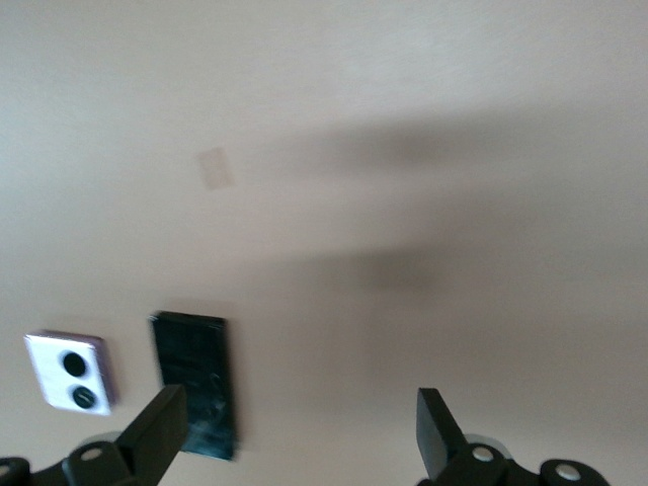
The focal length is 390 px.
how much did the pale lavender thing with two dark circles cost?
can't tell from the photo

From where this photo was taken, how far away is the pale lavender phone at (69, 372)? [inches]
15.3 inches

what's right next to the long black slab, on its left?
a small pale lavender-white thing with two round black lenses is next to it.

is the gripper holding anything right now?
no, nothing between the jaws

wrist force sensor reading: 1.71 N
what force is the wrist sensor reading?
1.71 N

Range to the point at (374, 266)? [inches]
11.7 inches

